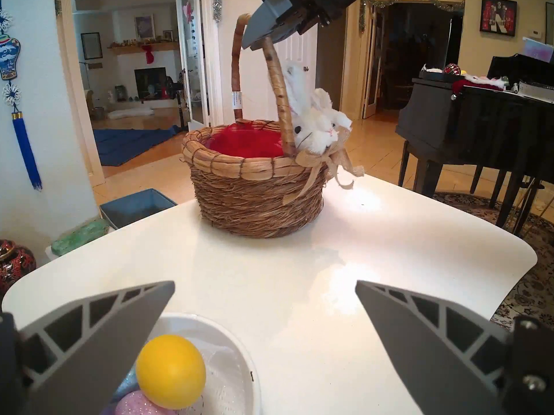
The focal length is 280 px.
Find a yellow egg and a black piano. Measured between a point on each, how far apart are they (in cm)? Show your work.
Yellow egg: pixel (171, 369), depth: about 15.0 cm
Black piano: pixel (506, 131), depth: about 92.6 cm
Offset in the image plane: about 104.2 cm
Depth offset = 92.6 - 15.0 = 77.6 cm
Distance = sqrt(offset in the image plane^2 + depth offset^2) = sqrt(104.2^2 + 77.6^2) = 129.9 cm
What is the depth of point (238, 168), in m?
0.313
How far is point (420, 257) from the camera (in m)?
0.355
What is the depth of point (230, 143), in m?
0.473
